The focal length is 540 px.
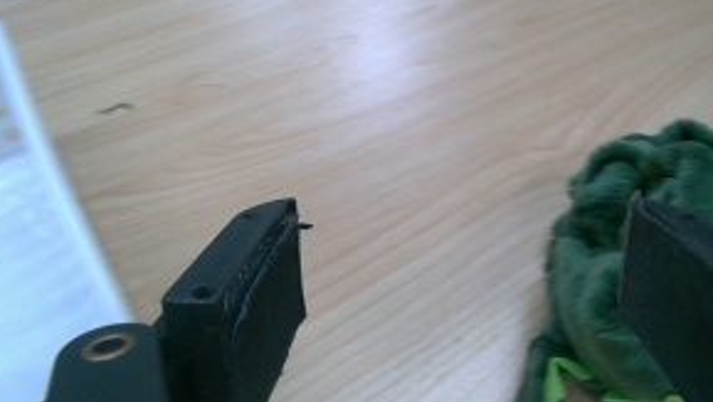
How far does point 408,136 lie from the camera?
31.1cm

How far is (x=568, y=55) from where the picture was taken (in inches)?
14.03

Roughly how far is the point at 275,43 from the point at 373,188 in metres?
0.149

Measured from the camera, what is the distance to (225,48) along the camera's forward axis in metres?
0.371

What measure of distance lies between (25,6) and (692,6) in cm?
50.2

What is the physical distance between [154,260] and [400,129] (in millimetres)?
150

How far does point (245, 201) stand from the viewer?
0.286 metres

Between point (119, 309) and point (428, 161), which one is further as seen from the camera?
point (428, 161)

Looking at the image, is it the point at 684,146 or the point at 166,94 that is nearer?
the point at 684,146

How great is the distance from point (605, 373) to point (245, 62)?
0.283 m

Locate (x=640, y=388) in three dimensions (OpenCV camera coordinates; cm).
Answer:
(10.0, 6.6, 17.9)

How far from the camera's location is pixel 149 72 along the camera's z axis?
0.357 m

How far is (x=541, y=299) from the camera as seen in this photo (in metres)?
0.240

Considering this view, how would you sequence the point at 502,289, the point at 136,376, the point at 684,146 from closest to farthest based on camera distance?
the point at 136,376 < the point at 684,146 < the point at 502,289

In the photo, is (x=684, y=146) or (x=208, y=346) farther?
(x=684, y=146)

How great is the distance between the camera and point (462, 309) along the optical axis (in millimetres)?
239

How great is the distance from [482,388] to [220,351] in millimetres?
171

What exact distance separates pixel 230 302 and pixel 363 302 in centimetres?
17.5

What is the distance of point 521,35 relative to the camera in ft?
1.224

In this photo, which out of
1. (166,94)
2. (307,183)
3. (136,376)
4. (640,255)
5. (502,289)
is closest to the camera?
(136,376)

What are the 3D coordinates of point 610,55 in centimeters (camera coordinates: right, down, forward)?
(17.6, -10.1, 35.5)

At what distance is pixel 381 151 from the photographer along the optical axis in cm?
30.4

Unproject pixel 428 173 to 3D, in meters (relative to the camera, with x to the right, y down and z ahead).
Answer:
(0.040, -0.015, 0.292)
